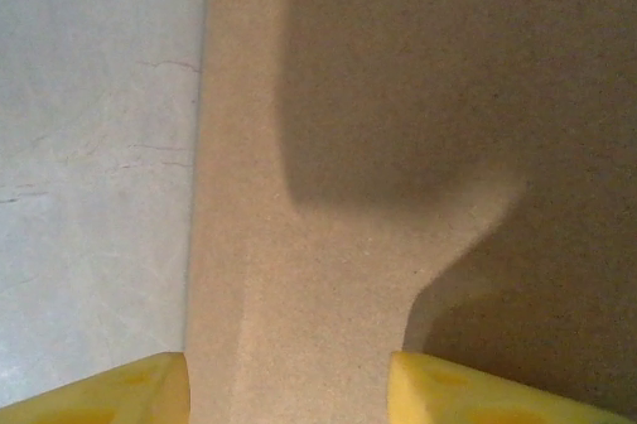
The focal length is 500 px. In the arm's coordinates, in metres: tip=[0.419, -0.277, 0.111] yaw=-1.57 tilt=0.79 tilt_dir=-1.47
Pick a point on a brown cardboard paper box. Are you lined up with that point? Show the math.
Brown cardboard paper box: at (444, 164)
Where the gripper would land if lowered vertically: (82, 233)
Offset right in the picture ≈ 0.029 m
Offset up in the picture ≈ 0.038 m
Picture right, in the arm's axes = (cos(yaw), sin(yaw)) = (cos(-1.57), sin(-1.57)) = (0.001, -1.000)
Picture up, in the arm's axes = (-sin(yaw), cos(yaw)) = (1.000, 0.001)
Move = offset right × picture right + offset up × picture up = 0.029 × (0.001, -1.000) + 0.038 × (1.000, 0.001) = (0.038, -0.029) m
Target = tip + move = (0.419, -0.277) + (0.038, -0.029) = (0.457, -0.306) m
Distance to move = √(0.038² + (-0.029)²) = 0.048 m
Lined up (within 0.02 m)? 0.048 ≥ 0.02, so no
